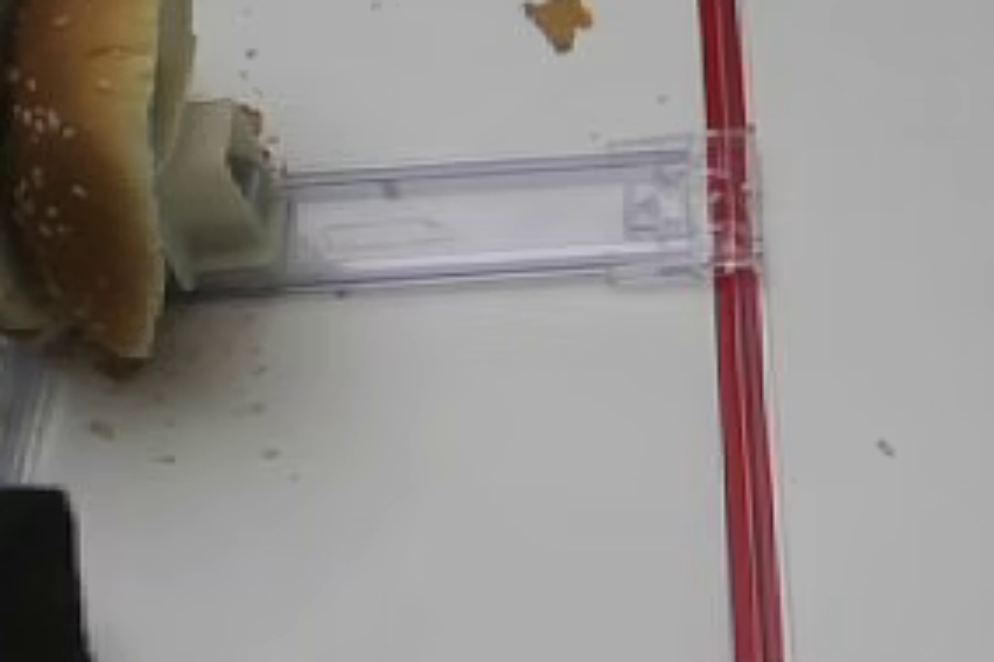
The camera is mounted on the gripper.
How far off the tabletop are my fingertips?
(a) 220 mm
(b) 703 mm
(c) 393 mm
a

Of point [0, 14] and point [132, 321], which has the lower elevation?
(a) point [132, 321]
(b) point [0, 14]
a

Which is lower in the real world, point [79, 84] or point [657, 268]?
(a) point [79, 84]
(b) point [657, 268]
b

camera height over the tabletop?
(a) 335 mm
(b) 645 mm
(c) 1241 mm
a

